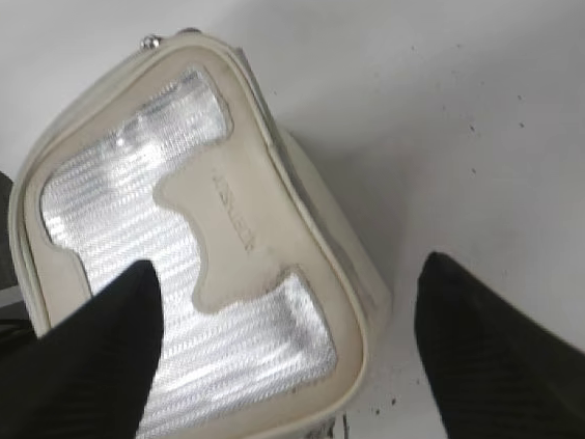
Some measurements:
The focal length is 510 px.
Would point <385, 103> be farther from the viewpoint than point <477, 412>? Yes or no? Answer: yes
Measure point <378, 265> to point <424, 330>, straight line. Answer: 234 millimetres
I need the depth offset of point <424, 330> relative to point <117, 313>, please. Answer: 22 millimetres
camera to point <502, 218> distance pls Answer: 334 millimetres
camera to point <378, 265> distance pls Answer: 350 millimetres
